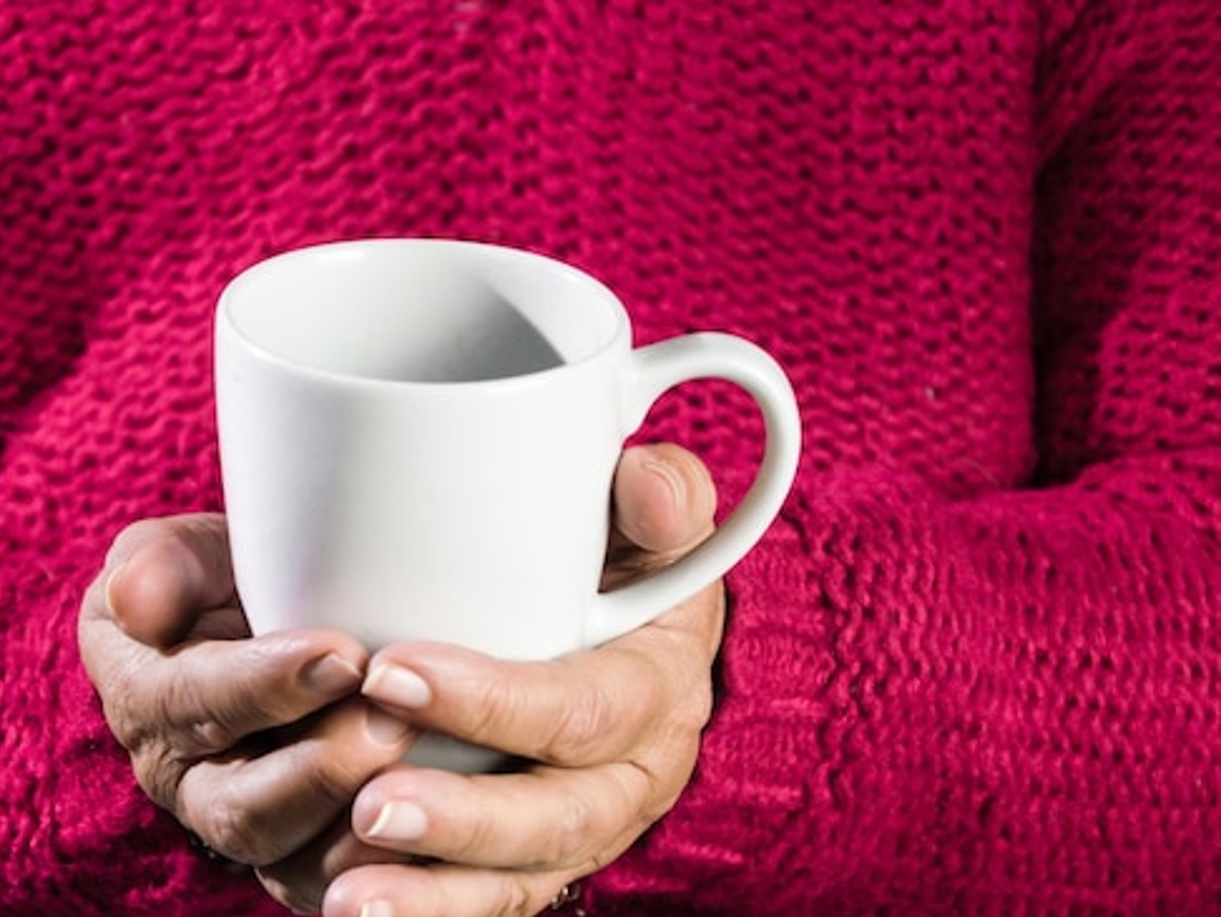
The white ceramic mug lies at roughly 52.6 centimetres from the camera.
